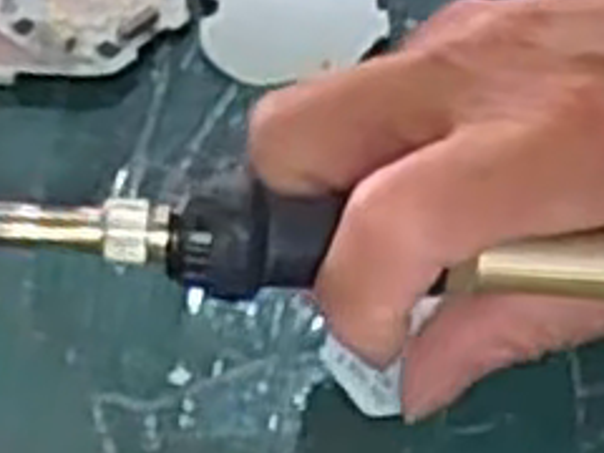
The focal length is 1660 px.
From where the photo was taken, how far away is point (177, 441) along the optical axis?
0.363 m

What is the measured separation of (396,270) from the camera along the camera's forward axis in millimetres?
285

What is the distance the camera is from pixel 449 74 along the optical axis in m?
0.308

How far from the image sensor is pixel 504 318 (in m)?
0.329

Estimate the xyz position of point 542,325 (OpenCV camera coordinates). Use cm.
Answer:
(4.8, 2.0, 33.1)

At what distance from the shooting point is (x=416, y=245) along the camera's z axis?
284mm

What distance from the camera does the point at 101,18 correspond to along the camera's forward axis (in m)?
0.426

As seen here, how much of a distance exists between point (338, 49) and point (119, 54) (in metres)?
0.055

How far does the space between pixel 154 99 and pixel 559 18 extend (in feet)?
0.440

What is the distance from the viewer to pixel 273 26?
0.423 meters

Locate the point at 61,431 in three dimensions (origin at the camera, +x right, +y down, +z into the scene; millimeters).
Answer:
(-53, 45, 367)

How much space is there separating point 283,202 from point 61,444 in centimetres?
9.0

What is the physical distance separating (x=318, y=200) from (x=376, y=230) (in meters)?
0.031

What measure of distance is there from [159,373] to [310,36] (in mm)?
100

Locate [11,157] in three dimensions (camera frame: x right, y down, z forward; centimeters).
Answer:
(-7.2, -1.7, 41.6)

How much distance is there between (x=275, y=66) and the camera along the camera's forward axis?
419 millimetres

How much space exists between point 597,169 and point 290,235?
5.7 centimetres

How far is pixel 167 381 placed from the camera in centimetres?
37.2
